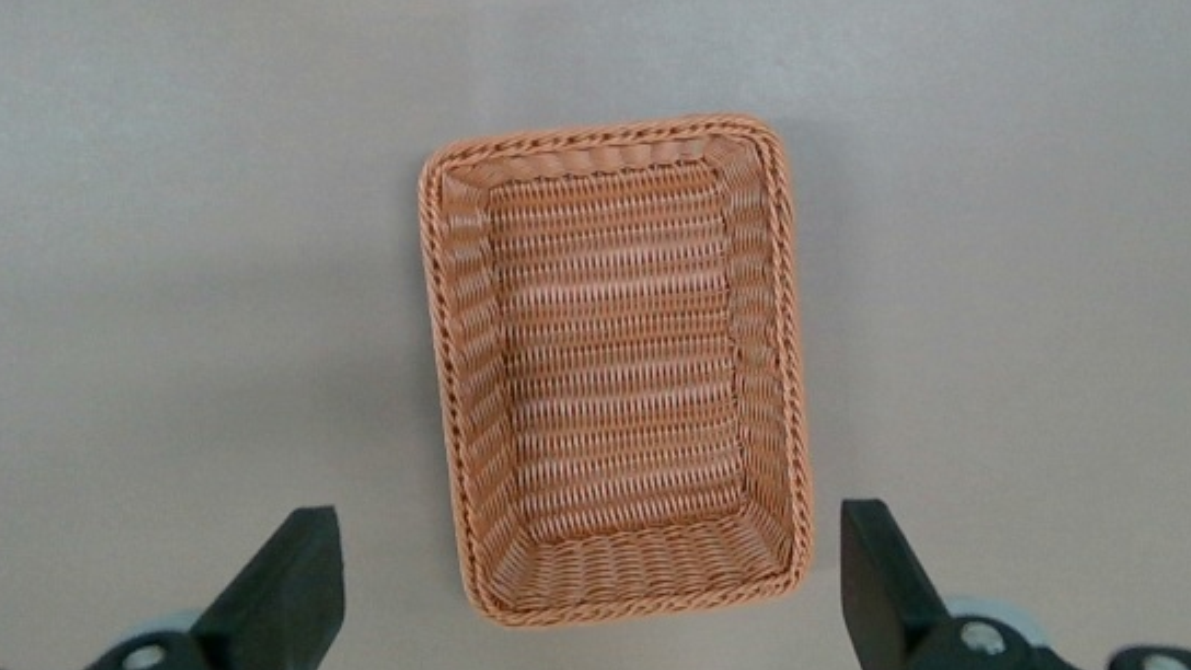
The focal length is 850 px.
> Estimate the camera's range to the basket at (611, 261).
Depth: 62.3 cm.
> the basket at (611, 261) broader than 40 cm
No
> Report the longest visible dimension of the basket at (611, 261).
I'd put the basket at (611, 261) at 34.0 cm.
